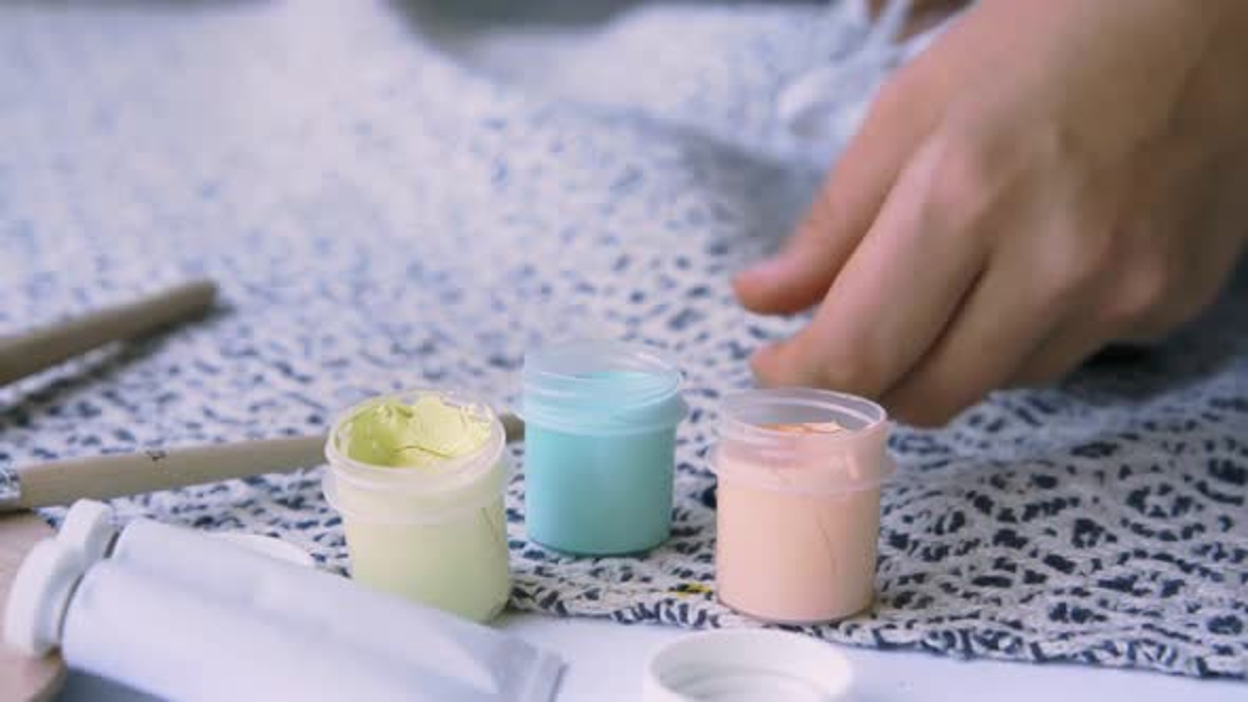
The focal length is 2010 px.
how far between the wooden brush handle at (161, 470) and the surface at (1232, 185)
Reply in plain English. Roughly 8.7 inches in a straight line.
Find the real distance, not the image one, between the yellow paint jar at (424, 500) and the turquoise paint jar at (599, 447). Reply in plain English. About 1.7 inches apart.
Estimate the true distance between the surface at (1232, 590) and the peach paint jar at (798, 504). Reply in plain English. My estimate is 3.2 inches.
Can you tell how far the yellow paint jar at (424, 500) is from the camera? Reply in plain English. Its depth is about 13.4 inches.
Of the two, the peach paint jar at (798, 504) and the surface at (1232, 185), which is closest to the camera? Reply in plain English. It looks like the peach paint jar at (798, 504) is nearer.
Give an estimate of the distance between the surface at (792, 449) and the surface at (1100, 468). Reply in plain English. About 3.4 inches apart.
